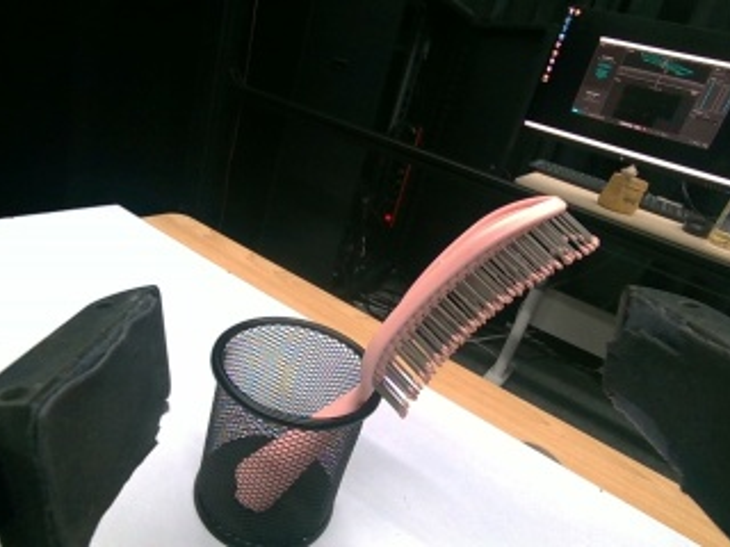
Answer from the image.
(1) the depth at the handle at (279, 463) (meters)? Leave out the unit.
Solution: 0.23
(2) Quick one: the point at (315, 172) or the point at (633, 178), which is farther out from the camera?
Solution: point at (315, 172)
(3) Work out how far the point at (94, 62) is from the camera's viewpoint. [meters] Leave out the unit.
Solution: 1.18
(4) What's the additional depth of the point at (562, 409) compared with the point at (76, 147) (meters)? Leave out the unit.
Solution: 0.50
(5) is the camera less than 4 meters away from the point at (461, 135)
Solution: yes
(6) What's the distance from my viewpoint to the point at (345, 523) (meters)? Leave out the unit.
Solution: 0.29
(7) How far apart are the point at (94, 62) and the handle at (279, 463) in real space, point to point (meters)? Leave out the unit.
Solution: 1.29
